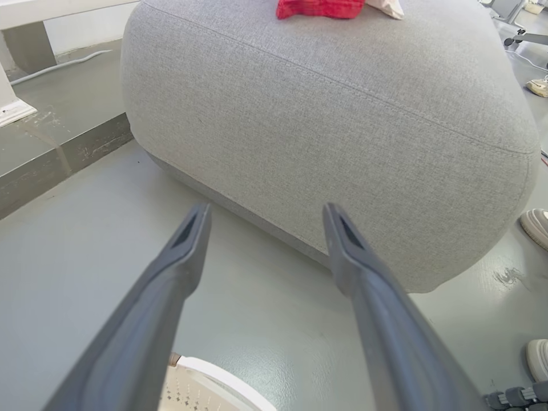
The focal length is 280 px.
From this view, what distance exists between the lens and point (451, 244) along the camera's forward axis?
0.31 metres

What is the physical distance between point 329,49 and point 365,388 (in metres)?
0.44

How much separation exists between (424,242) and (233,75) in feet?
0.94

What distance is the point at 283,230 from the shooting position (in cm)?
42.9

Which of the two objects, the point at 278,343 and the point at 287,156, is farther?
the point at 278,343

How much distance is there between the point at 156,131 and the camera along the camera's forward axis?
1.322ft

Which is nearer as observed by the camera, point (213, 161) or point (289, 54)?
point (289, 54)

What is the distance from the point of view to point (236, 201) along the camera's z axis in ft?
1.36

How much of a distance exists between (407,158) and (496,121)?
9.0cm

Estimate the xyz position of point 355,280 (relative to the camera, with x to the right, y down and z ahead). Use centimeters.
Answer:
(2.3, 2.1, 8.1)

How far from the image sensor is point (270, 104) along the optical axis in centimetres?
30.0

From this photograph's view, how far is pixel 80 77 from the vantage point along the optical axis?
0.60 meters

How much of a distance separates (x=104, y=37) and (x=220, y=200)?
0.70 m

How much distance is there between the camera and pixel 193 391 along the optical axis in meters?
0.27

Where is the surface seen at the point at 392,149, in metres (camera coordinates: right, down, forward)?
(0.118, -0.057, 0.282)

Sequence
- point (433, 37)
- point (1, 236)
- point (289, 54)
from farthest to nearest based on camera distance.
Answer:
point (1, 236) → point (433, 37) → point (289, 54)

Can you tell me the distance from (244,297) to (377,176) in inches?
10.76

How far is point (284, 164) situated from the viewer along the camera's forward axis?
1.084 feet

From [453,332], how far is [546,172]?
0.79m

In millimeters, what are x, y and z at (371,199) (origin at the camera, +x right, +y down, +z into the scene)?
(108, -7, 313)

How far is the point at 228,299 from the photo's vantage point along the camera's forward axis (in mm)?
429

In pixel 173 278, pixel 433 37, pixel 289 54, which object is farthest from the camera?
pixel 433 37

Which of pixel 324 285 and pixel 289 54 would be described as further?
pixel 324 285
